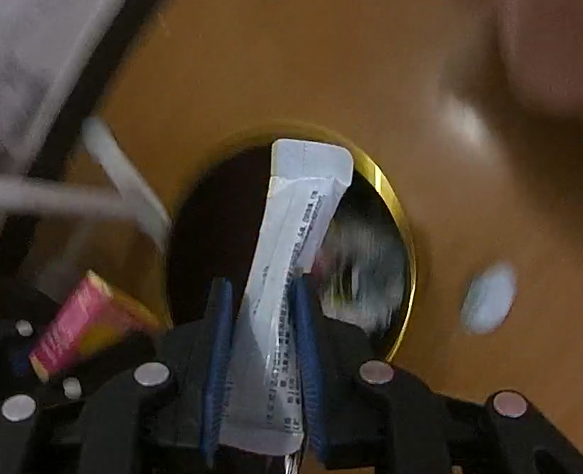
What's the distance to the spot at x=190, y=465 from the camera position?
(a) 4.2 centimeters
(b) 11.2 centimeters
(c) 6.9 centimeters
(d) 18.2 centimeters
(c) 6.9 centimeters
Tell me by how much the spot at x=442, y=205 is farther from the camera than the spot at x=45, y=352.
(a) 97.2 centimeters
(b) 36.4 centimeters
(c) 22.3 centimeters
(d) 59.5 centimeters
(b) 36.4 centimeters
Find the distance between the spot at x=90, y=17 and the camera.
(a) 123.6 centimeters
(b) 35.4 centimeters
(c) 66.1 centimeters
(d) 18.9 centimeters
(c) 66.1 centimeters
